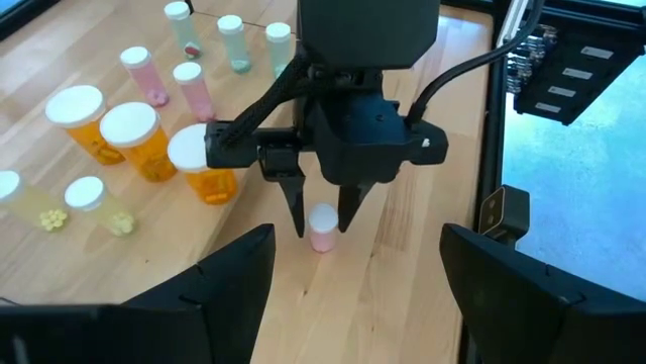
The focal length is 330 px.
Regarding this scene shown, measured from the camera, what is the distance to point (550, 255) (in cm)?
115.9

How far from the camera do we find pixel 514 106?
68.0 centimetres

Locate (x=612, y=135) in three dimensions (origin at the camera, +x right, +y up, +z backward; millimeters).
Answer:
(1304, 226, -1472)

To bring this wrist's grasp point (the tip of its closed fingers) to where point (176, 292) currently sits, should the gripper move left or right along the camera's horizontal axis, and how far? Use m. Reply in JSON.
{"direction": "left", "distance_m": 0.039}

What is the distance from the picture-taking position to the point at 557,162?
1.385 metres

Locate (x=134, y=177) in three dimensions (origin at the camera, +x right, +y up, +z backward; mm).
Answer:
(-191, 8, -324)

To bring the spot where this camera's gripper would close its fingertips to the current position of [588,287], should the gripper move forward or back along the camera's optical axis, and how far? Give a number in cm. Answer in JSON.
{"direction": "back", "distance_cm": 4.5}

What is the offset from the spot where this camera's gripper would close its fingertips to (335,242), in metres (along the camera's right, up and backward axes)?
(0.000, -0.040, -0.228)

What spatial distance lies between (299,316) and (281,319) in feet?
0.054

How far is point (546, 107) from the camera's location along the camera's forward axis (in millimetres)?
648

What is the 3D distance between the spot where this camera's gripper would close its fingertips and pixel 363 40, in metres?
0.085

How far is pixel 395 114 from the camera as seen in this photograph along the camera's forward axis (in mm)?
191

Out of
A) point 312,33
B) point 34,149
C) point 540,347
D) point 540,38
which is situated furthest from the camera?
point 540,38

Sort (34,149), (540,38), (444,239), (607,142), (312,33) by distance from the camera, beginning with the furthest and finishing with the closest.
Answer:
(607,142) > (540,38) > (34,149) > (312,33) > (444,239)

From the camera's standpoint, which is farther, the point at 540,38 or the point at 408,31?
the point at 540,38

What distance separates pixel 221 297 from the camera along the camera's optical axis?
67 millimetres

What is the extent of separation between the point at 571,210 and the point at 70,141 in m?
1.542

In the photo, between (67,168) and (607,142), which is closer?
(67,168)

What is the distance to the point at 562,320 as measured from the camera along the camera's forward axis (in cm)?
5.7

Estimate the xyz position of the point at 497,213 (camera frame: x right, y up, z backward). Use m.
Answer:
(0.163, -0.027, -0.307)

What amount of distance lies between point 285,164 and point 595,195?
5.061 feet

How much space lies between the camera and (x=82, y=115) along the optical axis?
27.8cm

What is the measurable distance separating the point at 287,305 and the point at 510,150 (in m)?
1.410

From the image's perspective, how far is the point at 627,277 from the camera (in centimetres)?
112.2

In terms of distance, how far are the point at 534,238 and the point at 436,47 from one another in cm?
99.0

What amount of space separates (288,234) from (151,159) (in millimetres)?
148

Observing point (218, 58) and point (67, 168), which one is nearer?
point (67, 168)
